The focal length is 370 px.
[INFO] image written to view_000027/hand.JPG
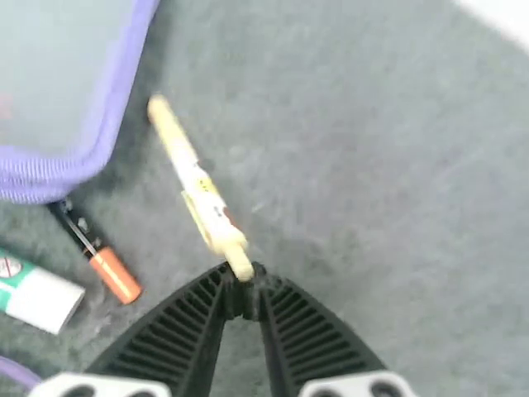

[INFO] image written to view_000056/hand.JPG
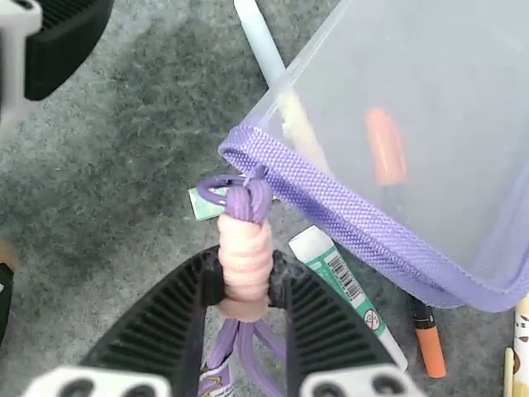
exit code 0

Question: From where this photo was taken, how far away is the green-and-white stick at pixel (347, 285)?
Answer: The green-and-white stick at pixel (347, 285) sits about 0.176 metres away.

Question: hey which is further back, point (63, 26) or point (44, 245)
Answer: It's point (44, 245).

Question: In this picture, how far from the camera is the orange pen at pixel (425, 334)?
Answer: 0.186 metres, roughly.

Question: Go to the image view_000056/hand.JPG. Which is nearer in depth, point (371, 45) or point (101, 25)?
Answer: Point (101, 25) is nearer.

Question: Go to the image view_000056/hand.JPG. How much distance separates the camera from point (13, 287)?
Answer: 0.190 metres or so.

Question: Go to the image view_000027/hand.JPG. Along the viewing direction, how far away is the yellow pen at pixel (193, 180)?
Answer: That's 0.161 metres.

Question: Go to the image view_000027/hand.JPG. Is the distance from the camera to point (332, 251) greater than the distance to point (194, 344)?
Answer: yep

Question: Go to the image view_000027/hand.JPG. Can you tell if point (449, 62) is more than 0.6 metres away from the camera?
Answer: nope

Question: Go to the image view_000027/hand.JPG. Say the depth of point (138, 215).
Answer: Around 0.190 metres.

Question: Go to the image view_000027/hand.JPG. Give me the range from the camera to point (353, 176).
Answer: Approximately 0.254 metres.

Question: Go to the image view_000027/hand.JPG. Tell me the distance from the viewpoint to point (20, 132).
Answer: The depth is 0.181 metres.

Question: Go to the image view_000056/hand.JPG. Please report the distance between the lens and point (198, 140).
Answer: Somewhere near 0.200 metres.

